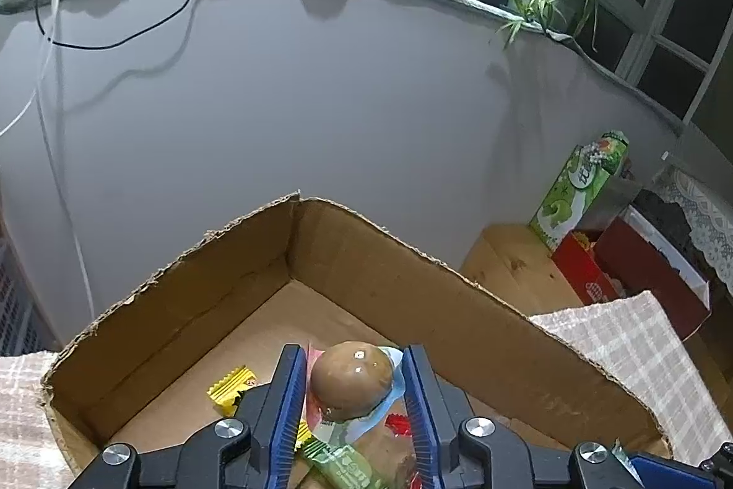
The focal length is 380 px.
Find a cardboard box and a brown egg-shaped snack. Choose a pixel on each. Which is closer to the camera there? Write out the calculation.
Cardboard box: at (301, 272), depth ≈ 23.1 cm
Brown egg-shaped snack: at (353, 375), depth ≈ 11.1 cm
Depths: 11.1 < 23.1
Closer to the camera: brown egg-shaped snack
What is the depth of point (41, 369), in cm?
14.5
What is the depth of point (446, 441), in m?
0.07
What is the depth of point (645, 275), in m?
0.62
